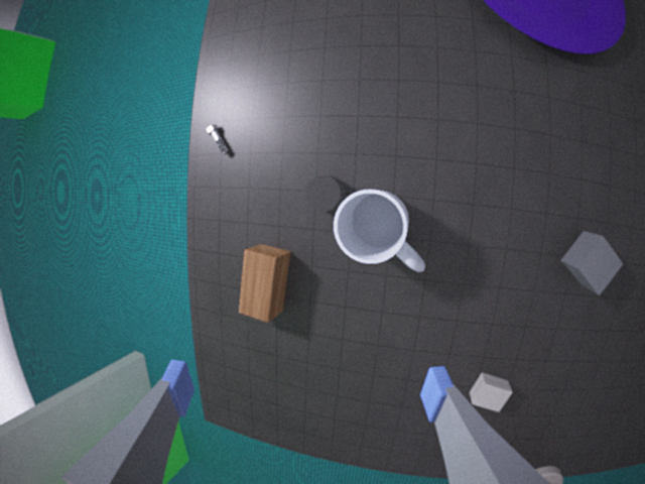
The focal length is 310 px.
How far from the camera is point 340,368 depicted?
0.418m

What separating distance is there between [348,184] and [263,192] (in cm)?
11.5

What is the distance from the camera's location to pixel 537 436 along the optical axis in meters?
0.343

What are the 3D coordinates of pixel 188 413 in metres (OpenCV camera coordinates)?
(-0.776, 0.998, 1.525)

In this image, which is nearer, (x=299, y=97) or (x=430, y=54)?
(x=430, y=54)

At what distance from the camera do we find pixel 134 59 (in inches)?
51.00

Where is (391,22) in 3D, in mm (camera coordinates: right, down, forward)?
(88, -281, 328)

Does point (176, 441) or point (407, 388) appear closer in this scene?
point (407, 388)

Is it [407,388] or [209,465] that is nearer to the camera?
[407,388]

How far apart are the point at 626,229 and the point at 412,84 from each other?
1.125 ft

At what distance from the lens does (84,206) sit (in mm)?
1552

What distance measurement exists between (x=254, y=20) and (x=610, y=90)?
1.675 feet

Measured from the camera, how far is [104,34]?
1.358 metres

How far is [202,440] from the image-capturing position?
1.541 metres

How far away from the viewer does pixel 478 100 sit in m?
0.316

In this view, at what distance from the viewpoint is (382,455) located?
0.422 m

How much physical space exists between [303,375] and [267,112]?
0.377m

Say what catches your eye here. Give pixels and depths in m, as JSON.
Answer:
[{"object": "block", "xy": [263, 281], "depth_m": 0.379}, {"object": "bolt", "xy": [218, 138], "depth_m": 0.408}, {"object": "mug", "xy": [375, 229], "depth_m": 0.372}]
